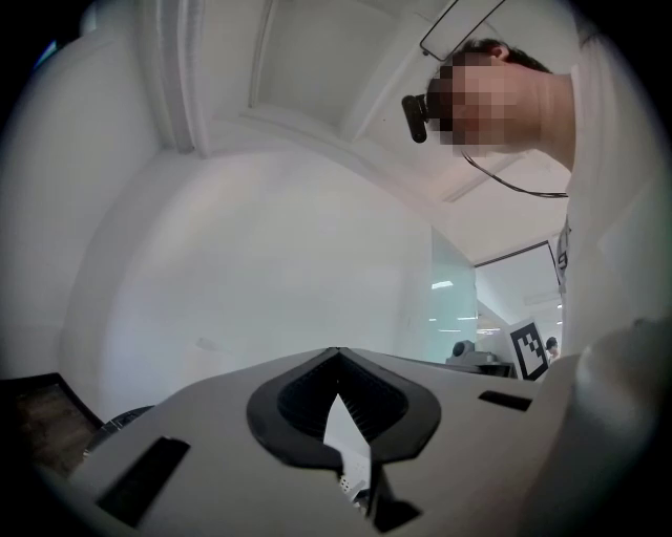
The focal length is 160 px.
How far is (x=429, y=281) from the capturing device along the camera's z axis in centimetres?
118.5

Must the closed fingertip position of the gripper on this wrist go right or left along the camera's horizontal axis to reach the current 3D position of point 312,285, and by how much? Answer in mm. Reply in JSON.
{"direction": "left", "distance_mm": 141}

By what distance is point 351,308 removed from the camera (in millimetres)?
914

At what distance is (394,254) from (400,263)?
0.279ft

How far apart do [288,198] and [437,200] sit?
2.080 m

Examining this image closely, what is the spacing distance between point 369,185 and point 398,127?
1.029 metres

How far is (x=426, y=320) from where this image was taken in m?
1.085

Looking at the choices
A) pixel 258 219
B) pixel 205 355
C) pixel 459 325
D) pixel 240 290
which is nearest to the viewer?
pixel 205 355

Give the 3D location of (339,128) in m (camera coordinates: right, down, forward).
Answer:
(0.041, -1.673, 1.505)

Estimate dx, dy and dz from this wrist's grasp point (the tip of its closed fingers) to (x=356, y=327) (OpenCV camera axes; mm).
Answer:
(111, 289, 784)

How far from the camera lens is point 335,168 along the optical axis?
1179mm

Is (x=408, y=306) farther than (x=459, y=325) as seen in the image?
No

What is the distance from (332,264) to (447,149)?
206.0cm

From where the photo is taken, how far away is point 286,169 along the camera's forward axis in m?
1.012

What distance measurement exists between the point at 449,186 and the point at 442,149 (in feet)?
1.908

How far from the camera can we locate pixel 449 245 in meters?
1.355

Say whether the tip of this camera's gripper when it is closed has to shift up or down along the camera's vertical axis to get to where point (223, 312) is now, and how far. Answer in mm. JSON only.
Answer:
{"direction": "down", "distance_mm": 156}

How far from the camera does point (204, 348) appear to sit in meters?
0.371

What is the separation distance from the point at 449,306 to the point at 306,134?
2182mm

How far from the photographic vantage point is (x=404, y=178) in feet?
5.685

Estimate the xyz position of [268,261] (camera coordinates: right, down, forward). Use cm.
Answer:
(-36.8, -4.3, 81.8)

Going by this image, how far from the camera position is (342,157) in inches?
56.38

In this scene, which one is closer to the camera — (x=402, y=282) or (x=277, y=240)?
(x=277, y=240)

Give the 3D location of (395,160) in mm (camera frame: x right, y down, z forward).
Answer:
(757, -1398, 1729)

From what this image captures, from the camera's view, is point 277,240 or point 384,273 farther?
point 384,273

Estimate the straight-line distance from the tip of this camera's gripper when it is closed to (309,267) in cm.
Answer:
80.0

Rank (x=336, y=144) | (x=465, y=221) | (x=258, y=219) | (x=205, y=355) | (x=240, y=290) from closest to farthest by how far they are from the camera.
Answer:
(x=205, y=355) < (x=240, y=290) < (x=258, y=219) < (x=336, y=144) < (x=465, y=221)
